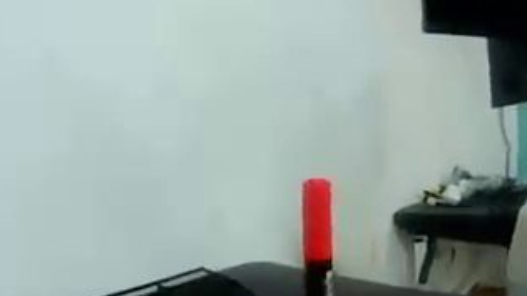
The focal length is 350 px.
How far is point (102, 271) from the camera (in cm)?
57.1
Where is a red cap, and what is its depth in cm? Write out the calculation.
Position in the image: (323, 236)
Edge pixels: (317, 179), (317, 260)
Apparent size = 260 − 179 = 81 px
Actual size ≈ 2.6 cm
Distance = focal length × actual size / apparent size = 350 × 2.6 / 81 = 11.2 cm
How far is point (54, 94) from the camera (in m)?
0.496
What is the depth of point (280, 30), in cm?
91.1
